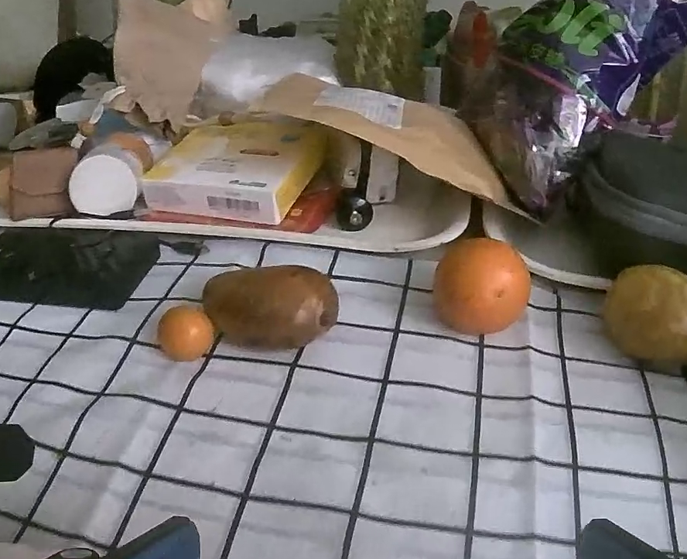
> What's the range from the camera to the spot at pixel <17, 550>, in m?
Maybe 0.167 m.
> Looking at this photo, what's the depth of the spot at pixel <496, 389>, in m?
Roughly 0.277 m from the viewpoint.
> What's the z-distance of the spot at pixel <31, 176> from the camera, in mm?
Estimated at 390 mm.
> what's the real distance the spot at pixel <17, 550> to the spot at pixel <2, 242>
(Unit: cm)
It comes to 28.4 cm.
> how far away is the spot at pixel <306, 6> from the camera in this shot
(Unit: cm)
The camera is 93.6 cm from the spot at pixel <306, 6>.
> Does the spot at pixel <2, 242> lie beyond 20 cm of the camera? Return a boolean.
true
